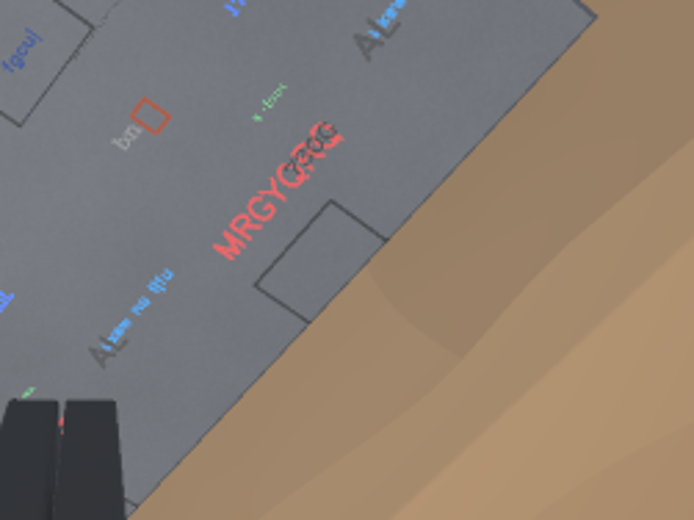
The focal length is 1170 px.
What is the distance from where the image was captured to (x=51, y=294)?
0.188 m

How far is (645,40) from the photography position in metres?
0.221

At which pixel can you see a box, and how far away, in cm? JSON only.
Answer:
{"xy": [56, 197], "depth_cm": 18.0}

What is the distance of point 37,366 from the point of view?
19.4cm

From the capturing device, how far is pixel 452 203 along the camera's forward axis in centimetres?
23.1

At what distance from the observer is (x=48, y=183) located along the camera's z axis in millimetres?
179

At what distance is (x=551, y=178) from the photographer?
23.1 centimetres
